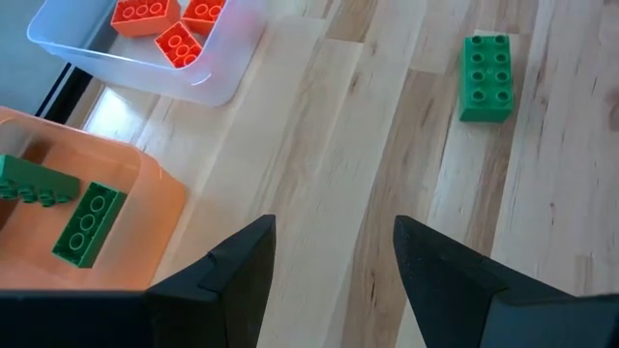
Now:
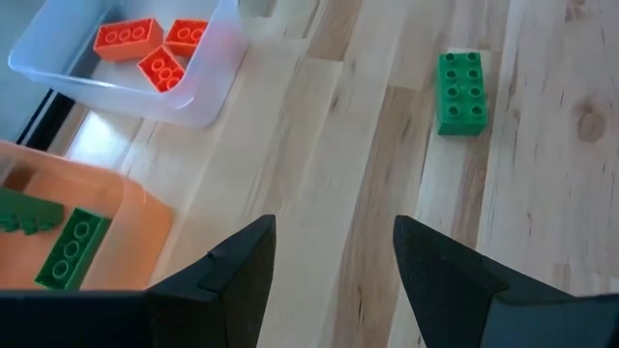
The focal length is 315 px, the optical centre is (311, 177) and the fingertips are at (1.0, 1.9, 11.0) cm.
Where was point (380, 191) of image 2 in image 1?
[397, 176]
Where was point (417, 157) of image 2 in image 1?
[437, 142]
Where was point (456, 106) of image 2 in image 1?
[481, 91]
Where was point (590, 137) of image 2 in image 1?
out of view
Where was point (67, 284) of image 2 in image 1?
[83, 256]
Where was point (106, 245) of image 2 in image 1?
[122, 219]
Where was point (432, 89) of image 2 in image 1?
[456, 73]
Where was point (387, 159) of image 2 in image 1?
[406, 142]
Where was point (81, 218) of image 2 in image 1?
[97, 193]
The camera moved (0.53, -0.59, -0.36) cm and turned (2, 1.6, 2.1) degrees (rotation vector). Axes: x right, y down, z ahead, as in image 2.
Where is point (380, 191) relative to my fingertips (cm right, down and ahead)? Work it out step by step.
In image 1: (397, 176)
Lens distortion: small
Corrected for the turn = (397, 176) rotated by (-2, -1.6, -2.1) degrees = (388, 184)
Parallax in x = 388 − 380 = 8 px, too small to triangulate
Depth ≈ 23.8 cm
Right of the camera = (x − centre x) × depth / focal length = (380 − 311) × 23.8 / 315 = 5.2 cm
Down from the camera = (y − centre y) × depth / focal length = (191 − 177) × 23.8 / 315 = 1.1 cm
Offset = (right, down, depth) − fingertips = (5.2, 1.1, 23.8) − (1.0, 1.9, 11.0) = (4.2, -0.8, 12.8) cm
Between the fingers? no
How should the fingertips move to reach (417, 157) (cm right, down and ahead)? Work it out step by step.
In image 1: (437, 142)
Lens distortion: small
Corrected for the turn = (437, 142) rotated by (-2, -1.6, -2.1) degrees = (425, 149)
Parallax in x = 425 − 417 = 8 px, too small to triangulate
Depth ≈ 24.2 cm
Right of the camera = (x − centre x) × depth / focal length = (417 − 311) × 24.2 / 315 = 8.1 cm
Down from the camera = (y − centre y) × depth / focal length = (157 − 177) × 24.2 / 315 = -1.5 cm
Offset = (right, down, depth) − fingertips = (8.1, -1.5, 24.2) − (1.0, 1.9, 11.0) = (7.1, -3.4, 13.2) cm
Between the fingers? no
